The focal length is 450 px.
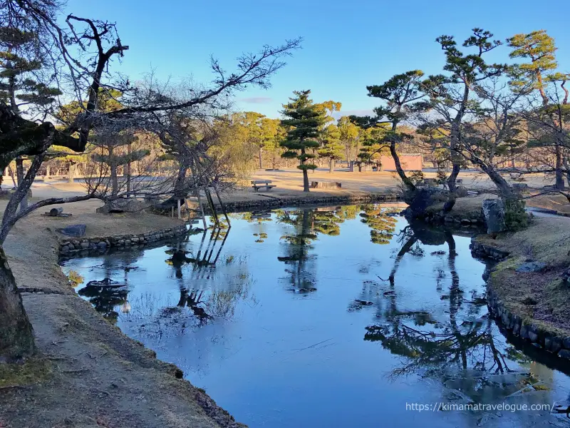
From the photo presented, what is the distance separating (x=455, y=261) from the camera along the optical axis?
1185 centimetres

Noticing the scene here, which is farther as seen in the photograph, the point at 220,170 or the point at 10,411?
the point at 220,170

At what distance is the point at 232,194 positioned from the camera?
24156 millimetres

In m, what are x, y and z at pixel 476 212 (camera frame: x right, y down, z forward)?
(7.43, -0.07, 17.62)

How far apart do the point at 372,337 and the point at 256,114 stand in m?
37.6

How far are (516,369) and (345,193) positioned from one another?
69.5 feet

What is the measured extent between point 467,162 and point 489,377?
816 centimetres

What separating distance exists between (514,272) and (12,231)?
1155cm

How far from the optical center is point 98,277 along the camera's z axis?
396 inches

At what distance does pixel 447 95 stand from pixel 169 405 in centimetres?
1353

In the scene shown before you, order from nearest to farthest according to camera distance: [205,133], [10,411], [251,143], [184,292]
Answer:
[10,411], [184,292], [205,133], [251,143]

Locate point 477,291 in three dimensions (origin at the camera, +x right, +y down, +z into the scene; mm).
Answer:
(3839, 1546, 9070)

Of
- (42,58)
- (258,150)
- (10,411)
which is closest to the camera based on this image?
(10,411)

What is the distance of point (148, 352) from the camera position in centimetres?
529

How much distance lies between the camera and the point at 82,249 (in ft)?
41.4

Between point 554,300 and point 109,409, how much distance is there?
619 cm

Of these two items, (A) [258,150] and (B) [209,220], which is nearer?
(B) [209,220]

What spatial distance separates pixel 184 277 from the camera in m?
10.3

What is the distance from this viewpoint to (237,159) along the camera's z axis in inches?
988

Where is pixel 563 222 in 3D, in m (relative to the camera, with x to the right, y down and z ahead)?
(7.57, 0.22, 12.30)

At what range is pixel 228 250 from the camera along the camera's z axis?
1316 centimetres

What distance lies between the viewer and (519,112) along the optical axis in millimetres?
6738
